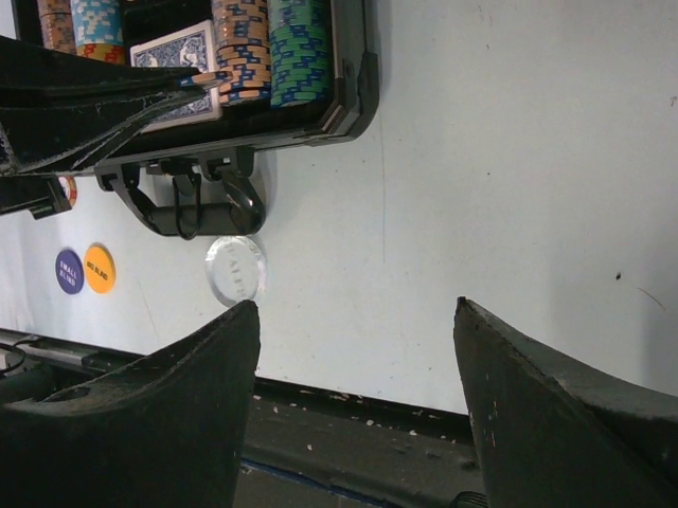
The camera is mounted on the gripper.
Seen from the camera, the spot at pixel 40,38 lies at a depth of 396 millimeters.
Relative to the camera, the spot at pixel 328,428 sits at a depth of 332 millimeters.
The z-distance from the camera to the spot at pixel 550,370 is 85 millimeters.
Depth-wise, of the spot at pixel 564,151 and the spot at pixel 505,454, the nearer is the spot at pixel 505,454.
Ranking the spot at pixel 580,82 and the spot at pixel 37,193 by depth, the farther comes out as the spot at pixel 580,82.
